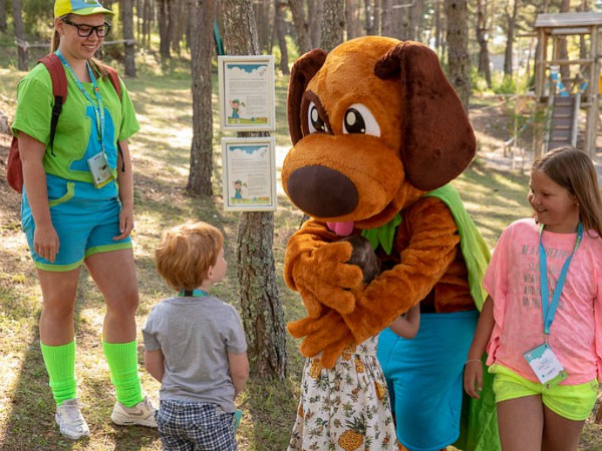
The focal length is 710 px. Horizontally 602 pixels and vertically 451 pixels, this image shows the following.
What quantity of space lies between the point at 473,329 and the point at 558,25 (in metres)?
14.7

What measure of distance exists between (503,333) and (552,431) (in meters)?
0.37

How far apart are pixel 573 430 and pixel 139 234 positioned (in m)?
5.17

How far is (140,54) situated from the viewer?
2783 cm

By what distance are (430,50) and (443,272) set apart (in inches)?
31.7

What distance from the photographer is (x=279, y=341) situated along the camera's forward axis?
4.05m

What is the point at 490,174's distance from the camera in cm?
1444

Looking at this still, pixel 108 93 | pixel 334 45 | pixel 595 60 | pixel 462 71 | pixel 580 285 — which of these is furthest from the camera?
pixel 595 60

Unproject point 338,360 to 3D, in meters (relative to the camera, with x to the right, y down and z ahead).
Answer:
(0.14, 0.49, 2.57)

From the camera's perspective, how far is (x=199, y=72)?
8.29m

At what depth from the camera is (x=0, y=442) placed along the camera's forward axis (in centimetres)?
329

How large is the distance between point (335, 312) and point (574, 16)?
15.6 m

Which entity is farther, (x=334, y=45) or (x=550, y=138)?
(x=550, y=138)

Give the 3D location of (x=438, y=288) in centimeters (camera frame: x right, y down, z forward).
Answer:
(53, 24, 277)

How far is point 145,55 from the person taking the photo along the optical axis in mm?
28172

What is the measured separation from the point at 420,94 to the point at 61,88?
1512 millimetres

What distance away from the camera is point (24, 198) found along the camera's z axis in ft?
10.4

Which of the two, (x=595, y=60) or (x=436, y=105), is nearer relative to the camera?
(x=436, y=105)

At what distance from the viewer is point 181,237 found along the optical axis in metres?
2.41

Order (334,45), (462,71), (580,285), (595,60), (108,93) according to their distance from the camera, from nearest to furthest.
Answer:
(580,285) < (108,93) < (334,45) < (462,71) < (595,60)

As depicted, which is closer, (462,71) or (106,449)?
(106,449)

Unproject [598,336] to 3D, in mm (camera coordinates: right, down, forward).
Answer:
(1036, 386, 2486)

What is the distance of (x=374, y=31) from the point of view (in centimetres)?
2991
